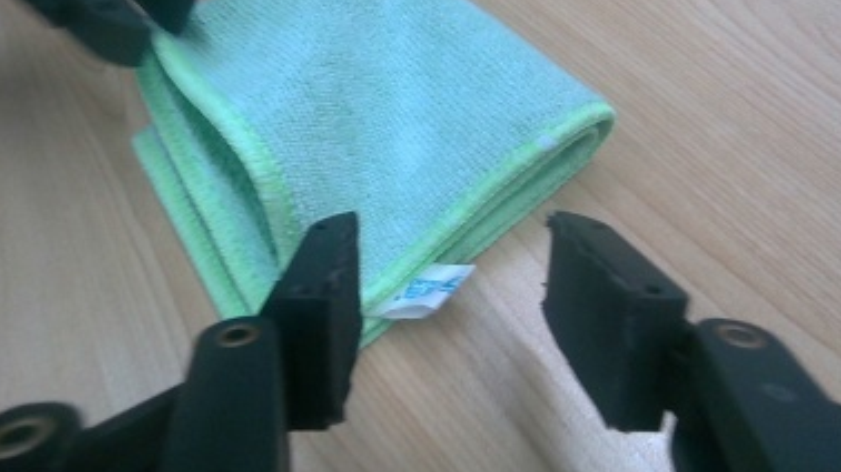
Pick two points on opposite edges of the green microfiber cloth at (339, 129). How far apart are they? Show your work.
Physical size ≈ 14.0 cm
Opposite edges: (169, 215), (519, 40)
Apparent size = √((519 - 169)² + (215 - 40)²) = 391 px
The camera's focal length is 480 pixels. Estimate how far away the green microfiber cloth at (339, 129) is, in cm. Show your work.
Depth = focal length · physical size / apparent size = 480 · 14.0 / 391 = 17.2 cm
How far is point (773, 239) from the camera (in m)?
0.14
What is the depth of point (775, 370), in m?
0.06
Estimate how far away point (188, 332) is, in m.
0.16
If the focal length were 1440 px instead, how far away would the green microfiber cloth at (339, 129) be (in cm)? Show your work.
Depth = focal length · physical size / apparent size = 1440 · 14.0 / 391 = 51.6 cm
